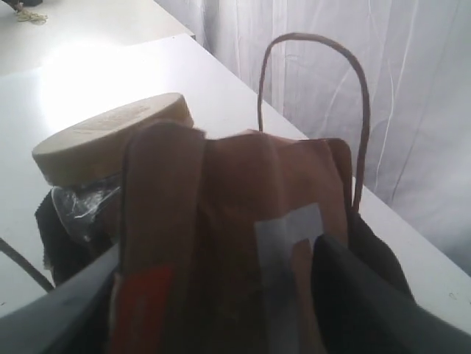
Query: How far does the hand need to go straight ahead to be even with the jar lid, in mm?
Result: Approx. 71 millimetres
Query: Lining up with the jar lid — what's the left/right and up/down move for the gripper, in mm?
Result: Left 74 millimetres, up 12 millimetres
